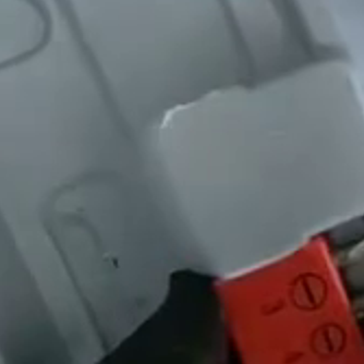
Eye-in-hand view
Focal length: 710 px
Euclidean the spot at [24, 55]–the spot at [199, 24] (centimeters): 2.5
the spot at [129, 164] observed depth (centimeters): 10.2
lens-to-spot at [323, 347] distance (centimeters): 9.8
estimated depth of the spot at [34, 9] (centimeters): 10.1
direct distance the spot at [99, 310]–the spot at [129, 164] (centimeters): 2.2
